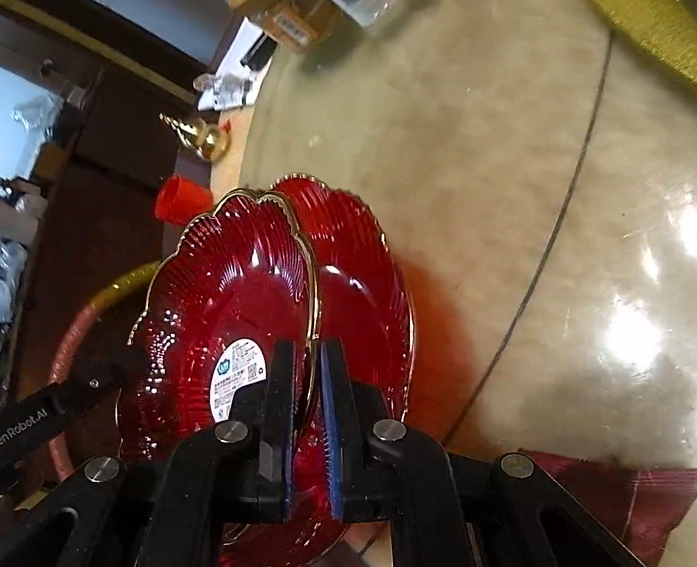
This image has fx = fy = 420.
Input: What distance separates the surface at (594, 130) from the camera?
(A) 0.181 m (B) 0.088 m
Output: A
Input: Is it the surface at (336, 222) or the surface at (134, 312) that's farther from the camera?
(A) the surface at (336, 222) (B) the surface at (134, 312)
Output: B
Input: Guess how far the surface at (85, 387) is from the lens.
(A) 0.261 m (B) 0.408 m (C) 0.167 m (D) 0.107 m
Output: C
